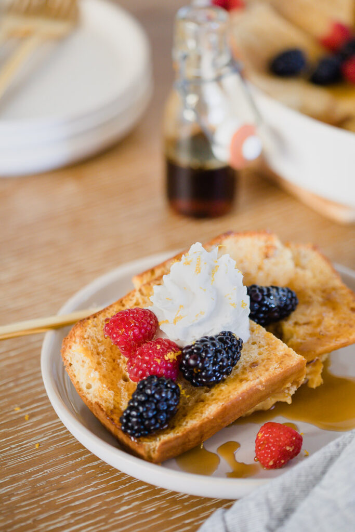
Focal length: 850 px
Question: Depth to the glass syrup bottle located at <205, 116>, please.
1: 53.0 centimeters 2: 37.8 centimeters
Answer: 1

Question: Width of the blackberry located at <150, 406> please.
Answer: 1.9 centimeters.

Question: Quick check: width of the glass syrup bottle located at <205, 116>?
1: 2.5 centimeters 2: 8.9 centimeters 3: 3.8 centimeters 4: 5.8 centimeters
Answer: 4

